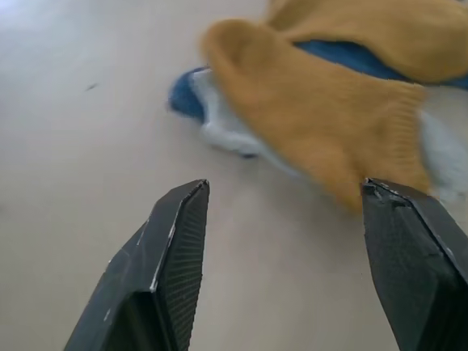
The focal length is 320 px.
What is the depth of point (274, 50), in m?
0.232
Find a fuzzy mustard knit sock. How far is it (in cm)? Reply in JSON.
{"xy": [342, 124], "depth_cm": 19.6}
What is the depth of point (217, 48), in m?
0.219
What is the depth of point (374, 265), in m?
0.089
